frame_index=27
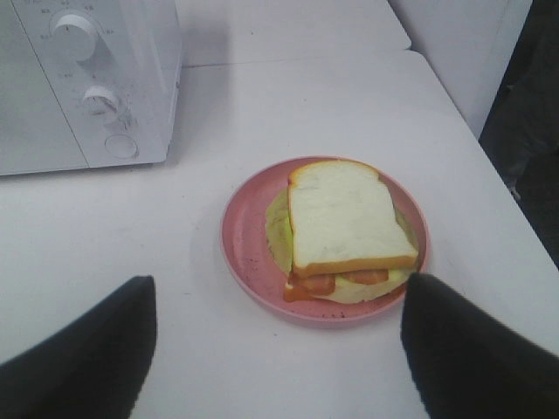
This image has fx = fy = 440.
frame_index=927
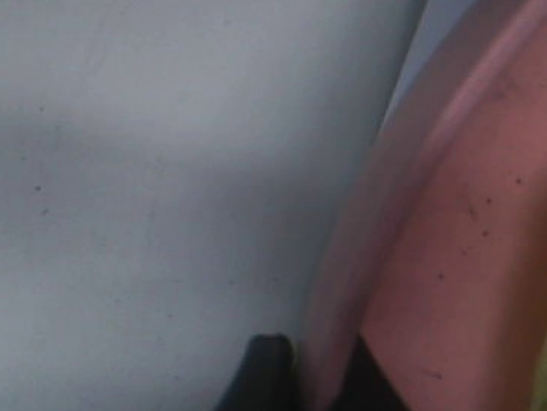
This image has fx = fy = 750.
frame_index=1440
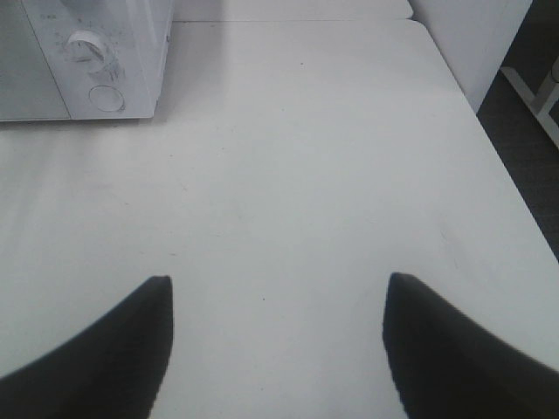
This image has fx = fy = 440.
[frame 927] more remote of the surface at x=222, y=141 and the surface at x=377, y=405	The surface at x=222, y=141
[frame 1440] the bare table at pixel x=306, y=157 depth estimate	499 mm
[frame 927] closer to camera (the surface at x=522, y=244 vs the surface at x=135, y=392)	The surface at x=522, y=244
